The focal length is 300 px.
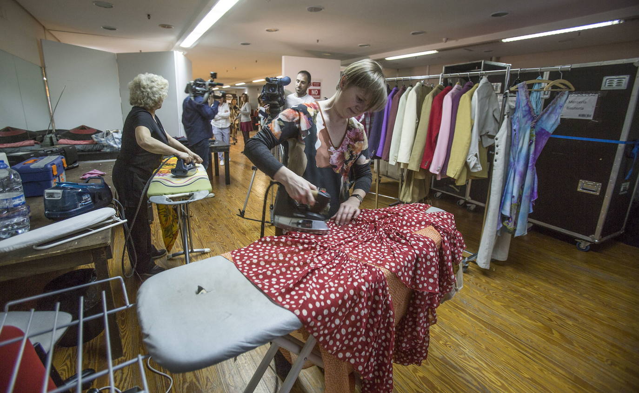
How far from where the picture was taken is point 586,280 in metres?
2.33

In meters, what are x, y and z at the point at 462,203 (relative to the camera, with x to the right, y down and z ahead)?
(1.86, 0.09, 3.88)

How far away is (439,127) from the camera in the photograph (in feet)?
8.34

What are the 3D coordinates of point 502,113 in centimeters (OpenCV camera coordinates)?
(138, -62, 224)

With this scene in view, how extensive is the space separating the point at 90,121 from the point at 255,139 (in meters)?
5.86

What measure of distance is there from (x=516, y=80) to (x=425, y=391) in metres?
2.19

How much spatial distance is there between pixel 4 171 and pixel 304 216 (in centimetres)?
125

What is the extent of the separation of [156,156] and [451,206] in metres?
3.47

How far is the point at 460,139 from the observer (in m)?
2.38

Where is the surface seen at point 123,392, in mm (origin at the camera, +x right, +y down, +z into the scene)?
(-377, 377, 576)

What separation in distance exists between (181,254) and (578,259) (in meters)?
3.49

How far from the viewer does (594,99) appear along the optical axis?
2.62 m

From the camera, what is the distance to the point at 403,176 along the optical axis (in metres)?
3.70

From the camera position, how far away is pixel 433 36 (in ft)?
18.3

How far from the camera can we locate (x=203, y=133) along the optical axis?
395cm

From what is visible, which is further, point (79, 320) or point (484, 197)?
point (484, 197)

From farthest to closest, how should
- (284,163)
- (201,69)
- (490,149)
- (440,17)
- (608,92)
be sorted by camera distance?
(201,69) → (440,17) → (490,149) → (608,92) → (284,163)

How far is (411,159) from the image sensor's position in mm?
2730

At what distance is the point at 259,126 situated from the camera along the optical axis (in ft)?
11.6

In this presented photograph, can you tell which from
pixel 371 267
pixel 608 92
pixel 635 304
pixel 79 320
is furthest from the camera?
pixel 608 92

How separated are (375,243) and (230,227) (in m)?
2.38

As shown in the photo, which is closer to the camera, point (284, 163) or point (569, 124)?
point (284, 163)

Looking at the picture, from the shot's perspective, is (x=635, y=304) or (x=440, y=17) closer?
(x=635, y=304)
